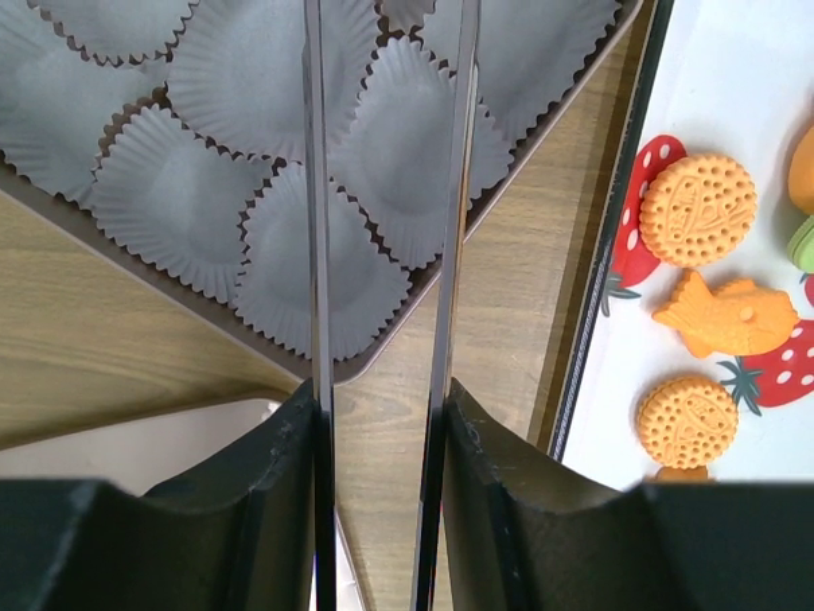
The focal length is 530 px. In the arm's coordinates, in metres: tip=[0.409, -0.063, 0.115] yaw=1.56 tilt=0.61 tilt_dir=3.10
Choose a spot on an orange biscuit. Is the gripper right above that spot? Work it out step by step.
Orange biscuit: at (698, 207)
Spot straight below the gripper: (380, 323)
Error right in the image ~ 0.137 m
Error up in the image ~ 0.046 m
Image right, in the arm's axes = (cos(yaw), sin(yaw)) = (cos(1.56), sin(1.56)) = (0.011, 1.000)
Image up, in the arm's axes = (-sin(yaw), cos(yaw)) = (-1.000, 0.011)
Move = error right * image right + error up * image up = 0.137 * (0.011, 1.000) + 0.046 * (-1.000, 0.011) = (-0.044, 0.138) m
Target = tip + move = (0.409, -0.063) + (-0.044, 0.138) = (0.365, 0.075) m
Length of the move = sqrt((-0.044)**2 + 0.138**2) = 0.145 m
Lined up (within 0.02 m)? 0.145 >= 0.02, so no
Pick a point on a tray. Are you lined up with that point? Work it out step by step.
Tray: at (725, 84)
Spot straight below the gripper: (380, 323)
Error right in the image ~ 0.144 m
Error up in the image ~ 0.097 m
Image right, in the arm's axes = (cos(yaw), sin(yaw)) = (cos(1.56), sin(1.56)) = (0.011, 1.000)
Image up, in the arm's axes = (-sin(yaw), cos(yaw)) = (-1.000, 0.011)
Move = error right * image right + error up * image up = 0.144 * (0.011, 1.000) + 0.097 * (-1.000, 0.011) = (-0.095, 0.145) m
Target = tip + move = (0.409, -0.063) + (-0.095, 0.145) = (0.314, 0.082) m
Length of the move = sqrt((-0.095)**2 + 0.145**2) = 0.173 m
Lined up (within 0.02 m)? 0.173 >= 0.02, so no
